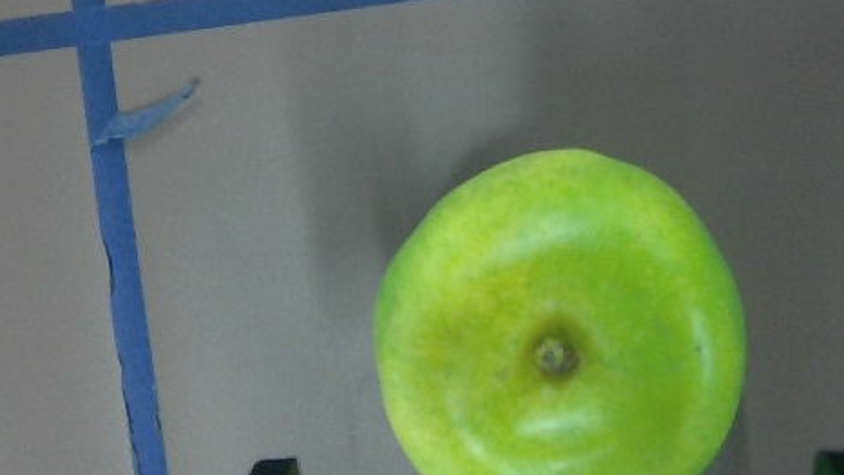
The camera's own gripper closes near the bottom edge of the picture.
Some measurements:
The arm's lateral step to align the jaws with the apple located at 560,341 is 0.1 inches right.
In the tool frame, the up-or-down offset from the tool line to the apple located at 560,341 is 0.9 inches up.
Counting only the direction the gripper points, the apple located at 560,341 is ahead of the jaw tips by 0.5 inches.
